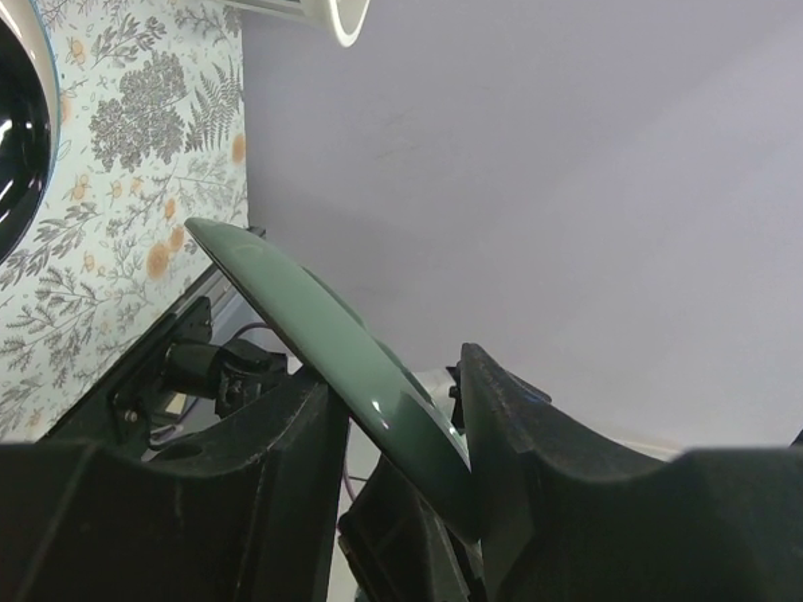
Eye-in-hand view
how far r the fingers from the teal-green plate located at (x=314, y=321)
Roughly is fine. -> 4 cm
